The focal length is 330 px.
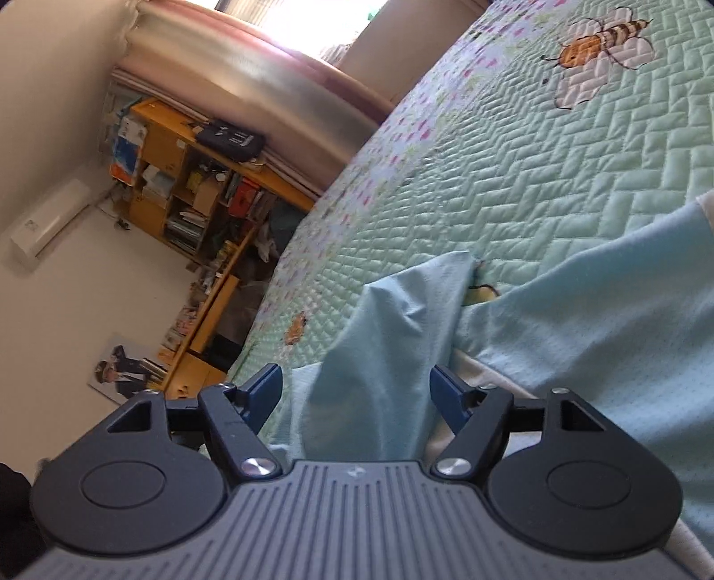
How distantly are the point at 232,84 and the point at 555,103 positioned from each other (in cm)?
226.1

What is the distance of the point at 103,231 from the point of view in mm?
2099

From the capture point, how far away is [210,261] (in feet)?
7.887

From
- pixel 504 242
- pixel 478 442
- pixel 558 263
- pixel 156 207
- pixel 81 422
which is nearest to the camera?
pixel 478 442

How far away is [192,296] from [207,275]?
200mm

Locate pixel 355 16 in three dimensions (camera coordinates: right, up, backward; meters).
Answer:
(-0.006, 1.948, -1.763)

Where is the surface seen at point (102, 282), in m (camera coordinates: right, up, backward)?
(-1.816, 0.077, -1.894)

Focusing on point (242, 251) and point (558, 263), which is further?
point (242, 251)

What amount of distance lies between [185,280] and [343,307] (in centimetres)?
234.0

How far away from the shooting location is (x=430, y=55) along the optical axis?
5.288 ft

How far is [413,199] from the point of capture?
0.420 metres

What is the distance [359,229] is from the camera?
1.928 feet

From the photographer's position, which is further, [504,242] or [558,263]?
[504,242]

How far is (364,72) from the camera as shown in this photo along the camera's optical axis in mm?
1764

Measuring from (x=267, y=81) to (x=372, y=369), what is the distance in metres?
2.244

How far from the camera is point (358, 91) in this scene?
1.796 m

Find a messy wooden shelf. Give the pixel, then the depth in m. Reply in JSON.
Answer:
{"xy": [187, 188], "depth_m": 2.181}

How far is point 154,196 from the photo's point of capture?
2.118 m
